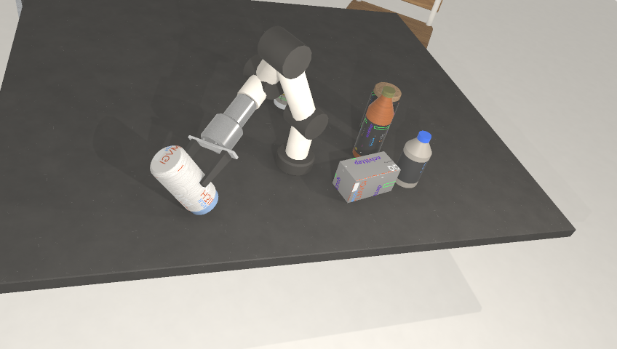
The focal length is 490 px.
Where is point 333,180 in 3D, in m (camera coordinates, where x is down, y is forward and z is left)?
(0.014, 1.144, -0.058)

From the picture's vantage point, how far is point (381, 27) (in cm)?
185.6

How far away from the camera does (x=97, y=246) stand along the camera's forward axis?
89.0 cm

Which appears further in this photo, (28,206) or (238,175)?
(238,175)

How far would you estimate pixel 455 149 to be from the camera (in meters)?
1.365

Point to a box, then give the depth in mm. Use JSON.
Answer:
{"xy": [365, 176], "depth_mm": 1085}

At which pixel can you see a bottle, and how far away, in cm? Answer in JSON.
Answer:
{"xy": [375, 124], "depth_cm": 115.9}

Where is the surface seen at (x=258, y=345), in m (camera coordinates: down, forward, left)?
(0.531, 1.537, 0.155)

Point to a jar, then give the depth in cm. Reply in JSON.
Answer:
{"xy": [183, 179], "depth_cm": 88.9}

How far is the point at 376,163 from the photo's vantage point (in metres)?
1.128

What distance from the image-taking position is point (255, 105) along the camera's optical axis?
3.304 feet

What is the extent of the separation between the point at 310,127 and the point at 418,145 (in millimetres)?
262

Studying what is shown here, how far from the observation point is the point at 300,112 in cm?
102.2

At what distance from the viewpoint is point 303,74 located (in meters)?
0.940

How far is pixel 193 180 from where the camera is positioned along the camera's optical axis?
2.979ft

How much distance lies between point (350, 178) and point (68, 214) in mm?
569

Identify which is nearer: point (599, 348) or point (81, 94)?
point (81, 94)

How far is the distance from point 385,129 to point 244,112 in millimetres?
360

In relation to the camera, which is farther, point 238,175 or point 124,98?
point 124,98

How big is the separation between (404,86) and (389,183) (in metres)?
0.527
